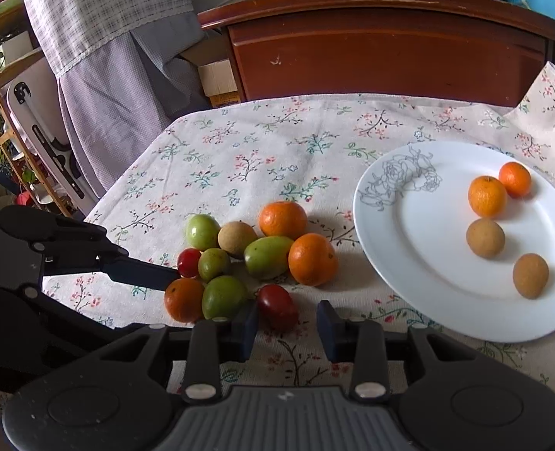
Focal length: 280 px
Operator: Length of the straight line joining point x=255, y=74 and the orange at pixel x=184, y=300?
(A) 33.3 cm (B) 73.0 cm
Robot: A
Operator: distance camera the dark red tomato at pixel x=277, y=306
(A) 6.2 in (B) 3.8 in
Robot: A
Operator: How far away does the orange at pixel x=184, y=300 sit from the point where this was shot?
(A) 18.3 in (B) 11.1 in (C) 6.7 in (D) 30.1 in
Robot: C
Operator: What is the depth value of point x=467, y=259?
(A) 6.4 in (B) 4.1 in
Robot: A
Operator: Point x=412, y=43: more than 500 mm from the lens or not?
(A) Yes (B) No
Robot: B
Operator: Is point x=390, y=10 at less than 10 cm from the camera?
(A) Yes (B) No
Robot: B
